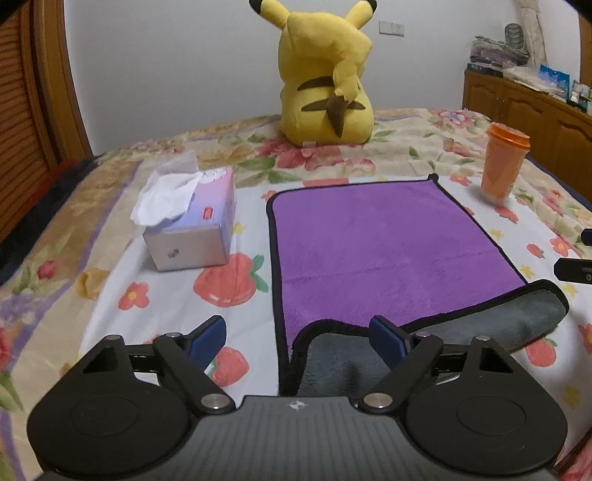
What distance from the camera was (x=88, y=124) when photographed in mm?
1258

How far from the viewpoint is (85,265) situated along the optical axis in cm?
33.4

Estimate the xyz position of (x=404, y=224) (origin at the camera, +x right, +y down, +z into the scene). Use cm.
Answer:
(13.9, -4.3, 34.9)

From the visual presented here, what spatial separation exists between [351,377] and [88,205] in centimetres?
58.8

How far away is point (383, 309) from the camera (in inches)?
9.78

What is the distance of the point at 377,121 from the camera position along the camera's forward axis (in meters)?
0.81

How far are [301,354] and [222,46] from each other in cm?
166.3

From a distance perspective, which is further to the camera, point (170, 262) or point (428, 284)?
point (170, 262)

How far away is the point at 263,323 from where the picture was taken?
0.25 m

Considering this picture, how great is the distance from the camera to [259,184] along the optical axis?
1.660ft

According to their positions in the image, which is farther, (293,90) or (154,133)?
(154,133)

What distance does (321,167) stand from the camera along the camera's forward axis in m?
0.54

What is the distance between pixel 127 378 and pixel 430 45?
2.07 metres

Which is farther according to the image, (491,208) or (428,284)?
(491,208)

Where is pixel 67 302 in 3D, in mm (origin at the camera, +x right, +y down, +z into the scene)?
(-317, 63, 272)

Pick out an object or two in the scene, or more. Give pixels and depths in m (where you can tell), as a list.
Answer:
- tissue box (192, 222): 0.276 m
- grey underside (481, 326): 0.210 m
- yellow plush toy (328, 85): 0.551 m
- purple towel (385, 244): 0.320 m
- wooden cabinet (525, 111)

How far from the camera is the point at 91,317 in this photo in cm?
24.3

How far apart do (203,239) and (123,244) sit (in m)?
0.19
